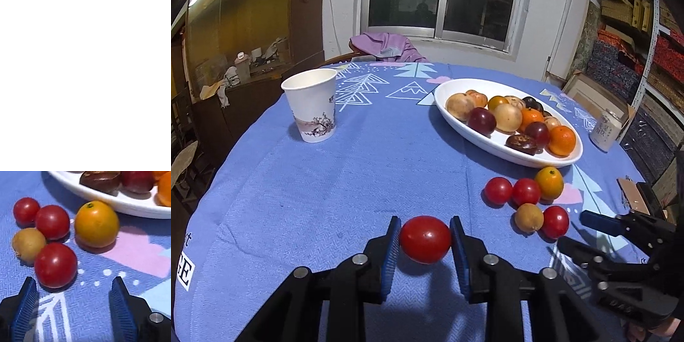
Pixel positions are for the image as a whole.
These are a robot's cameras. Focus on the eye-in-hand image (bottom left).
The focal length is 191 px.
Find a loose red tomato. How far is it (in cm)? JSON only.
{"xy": [55, 265], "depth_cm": 12.6}
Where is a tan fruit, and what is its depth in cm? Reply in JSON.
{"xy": [29, 243], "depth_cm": 14.1}
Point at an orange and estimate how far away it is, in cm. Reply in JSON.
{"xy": [97, 223], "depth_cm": 14.4}
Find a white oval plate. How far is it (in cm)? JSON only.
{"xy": [135, 208], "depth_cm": 15.1}
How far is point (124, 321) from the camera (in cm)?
8.5
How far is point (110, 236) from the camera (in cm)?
14.9
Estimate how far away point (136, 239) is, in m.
0.172
